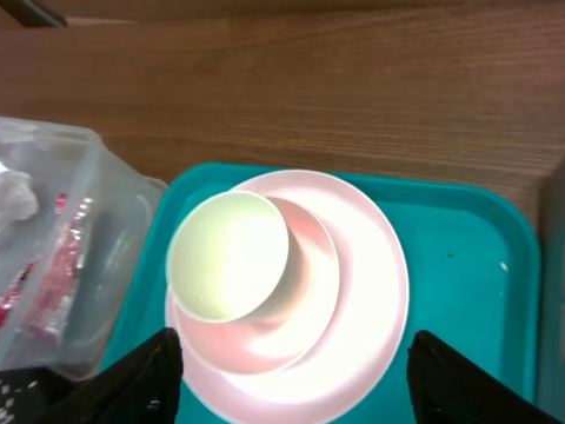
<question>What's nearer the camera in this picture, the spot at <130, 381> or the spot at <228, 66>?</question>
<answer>The spot at <130, 381></answer>
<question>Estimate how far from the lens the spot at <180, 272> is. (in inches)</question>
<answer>8.7 in</answer>
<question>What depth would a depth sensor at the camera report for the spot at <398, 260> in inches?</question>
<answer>9.9 in</answer>
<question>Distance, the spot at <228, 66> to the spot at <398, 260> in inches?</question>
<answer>11.4 in</answer>
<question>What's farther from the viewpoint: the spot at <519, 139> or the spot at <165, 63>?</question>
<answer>The spot at <165, 63></answer>
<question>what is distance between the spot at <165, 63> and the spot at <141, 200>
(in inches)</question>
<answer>8.0 in</answer>
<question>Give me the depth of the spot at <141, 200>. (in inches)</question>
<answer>13.8 in</answer>
